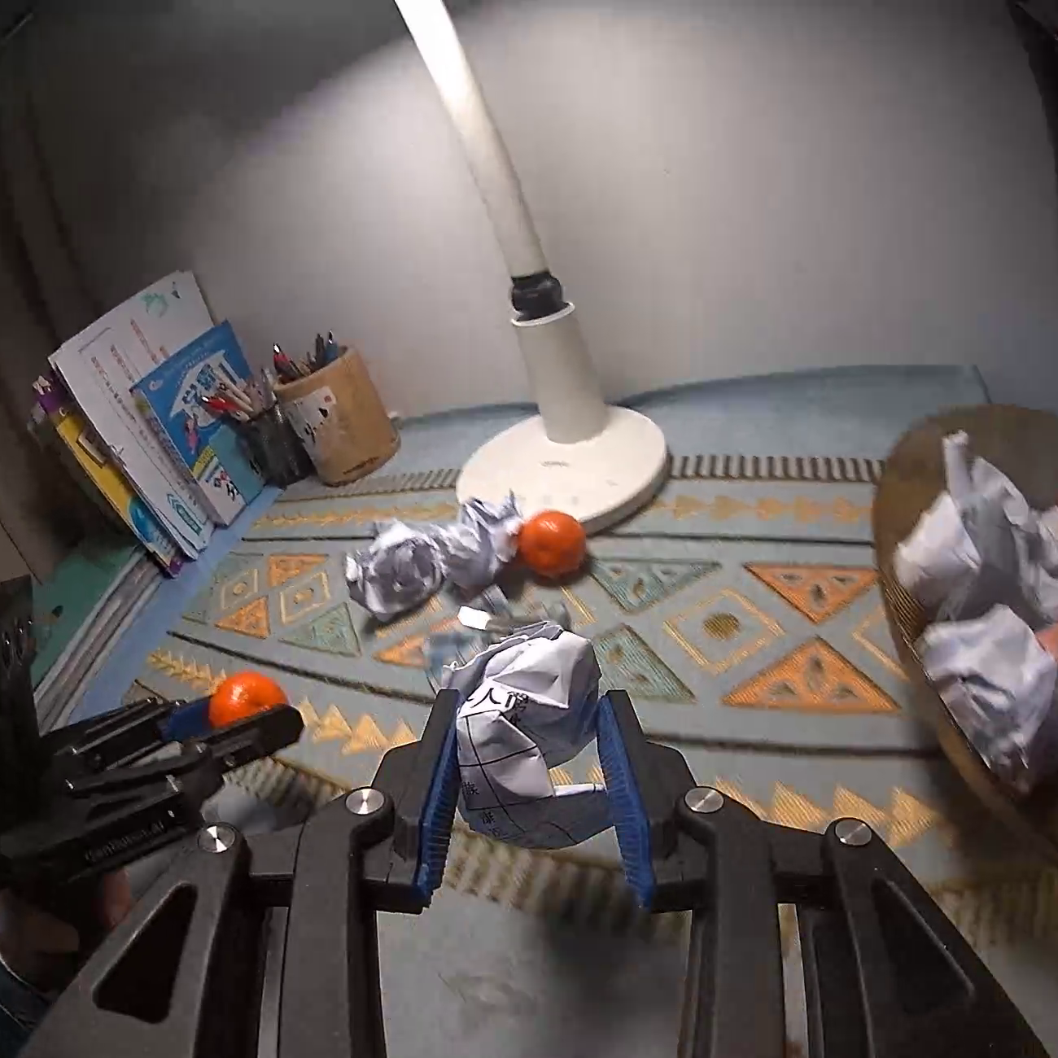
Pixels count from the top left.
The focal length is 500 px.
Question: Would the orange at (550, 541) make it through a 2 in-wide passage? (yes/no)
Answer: Yes.

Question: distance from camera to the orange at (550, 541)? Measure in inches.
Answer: About 11.0 in.

